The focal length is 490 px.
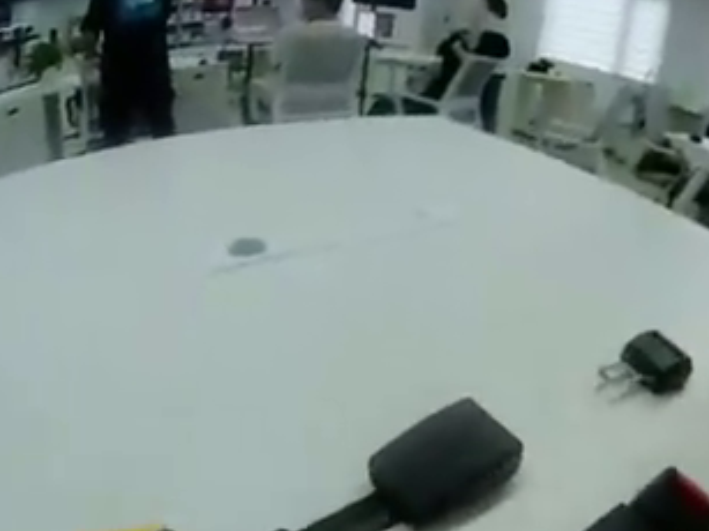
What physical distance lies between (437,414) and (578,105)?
447.9 cm

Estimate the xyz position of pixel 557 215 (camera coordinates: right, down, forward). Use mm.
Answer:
(305, -80, 697)

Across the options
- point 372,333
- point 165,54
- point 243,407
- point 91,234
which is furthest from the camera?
point 165,54

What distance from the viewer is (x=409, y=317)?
1.345 feet

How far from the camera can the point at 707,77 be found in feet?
11.399

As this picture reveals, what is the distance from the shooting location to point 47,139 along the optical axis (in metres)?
2.835

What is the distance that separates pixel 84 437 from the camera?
26.6cm

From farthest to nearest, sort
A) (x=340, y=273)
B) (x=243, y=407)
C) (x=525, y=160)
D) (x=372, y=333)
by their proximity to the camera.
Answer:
1. (x=525, y=160)
2. (x=340, y=273)
3. (x=372, y=333)
4. (x=243, y=407)

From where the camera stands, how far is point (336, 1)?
2762mm

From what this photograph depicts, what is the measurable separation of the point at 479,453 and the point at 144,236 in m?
0.456

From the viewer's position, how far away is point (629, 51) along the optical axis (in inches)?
161.53

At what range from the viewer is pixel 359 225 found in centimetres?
59.3

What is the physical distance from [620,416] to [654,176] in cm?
314.5

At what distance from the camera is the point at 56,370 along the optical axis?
320mm

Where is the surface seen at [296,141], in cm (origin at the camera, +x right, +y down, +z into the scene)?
(-12.6, -25.9, 100.7)

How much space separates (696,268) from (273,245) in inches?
21.92

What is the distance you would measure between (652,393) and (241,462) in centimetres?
30.6

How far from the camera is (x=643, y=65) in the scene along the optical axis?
4.012m

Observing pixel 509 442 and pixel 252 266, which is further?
pixel 252 266

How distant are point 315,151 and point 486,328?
2.072ft

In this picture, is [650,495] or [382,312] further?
[382,312]

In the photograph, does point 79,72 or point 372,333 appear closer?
point 372,333

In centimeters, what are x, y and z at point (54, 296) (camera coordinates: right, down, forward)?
(-29.4, 2.2, 41.3)
